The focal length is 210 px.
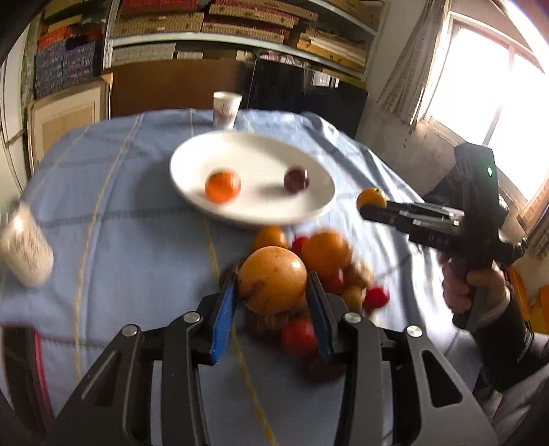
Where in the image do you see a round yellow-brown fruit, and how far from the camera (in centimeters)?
(273,278), 10.5 centimeters

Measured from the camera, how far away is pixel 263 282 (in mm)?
104

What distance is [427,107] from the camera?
1.090m

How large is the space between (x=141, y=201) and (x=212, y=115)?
1.297ft

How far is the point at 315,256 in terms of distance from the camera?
0.191 m

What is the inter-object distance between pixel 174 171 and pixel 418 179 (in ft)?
5.352

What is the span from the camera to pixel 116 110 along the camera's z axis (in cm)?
84.9

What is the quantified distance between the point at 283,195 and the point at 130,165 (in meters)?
0.276

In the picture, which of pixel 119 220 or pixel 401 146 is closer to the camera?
pixel 119 220

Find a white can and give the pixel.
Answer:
(26, 250)

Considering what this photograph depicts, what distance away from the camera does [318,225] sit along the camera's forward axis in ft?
0.990

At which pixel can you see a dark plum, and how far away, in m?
[297,178], 0.305 m

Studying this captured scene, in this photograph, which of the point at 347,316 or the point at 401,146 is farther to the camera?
the point at 401,146

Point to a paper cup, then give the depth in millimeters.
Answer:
[225,109], 447 millimeters

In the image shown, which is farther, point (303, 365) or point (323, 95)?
point (323, 95)

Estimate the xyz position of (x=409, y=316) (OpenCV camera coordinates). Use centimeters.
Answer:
(17.6, 11.5, 21.0)

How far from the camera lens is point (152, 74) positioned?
32.83 inches

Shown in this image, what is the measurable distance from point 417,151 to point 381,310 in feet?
5.081

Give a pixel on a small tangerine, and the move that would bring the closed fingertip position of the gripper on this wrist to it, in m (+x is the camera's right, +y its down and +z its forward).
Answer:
(223,187), offset (-0.058, -0.082, 0.120)

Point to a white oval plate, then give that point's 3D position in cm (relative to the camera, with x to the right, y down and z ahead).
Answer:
[254,209], at (-2.3, -2.2, 28.1)

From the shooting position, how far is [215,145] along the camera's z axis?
36.3cm

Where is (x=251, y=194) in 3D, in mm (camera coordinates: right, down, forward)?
(-29, -47, 304)

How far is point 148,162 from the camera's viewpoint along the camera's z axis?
31.8cm
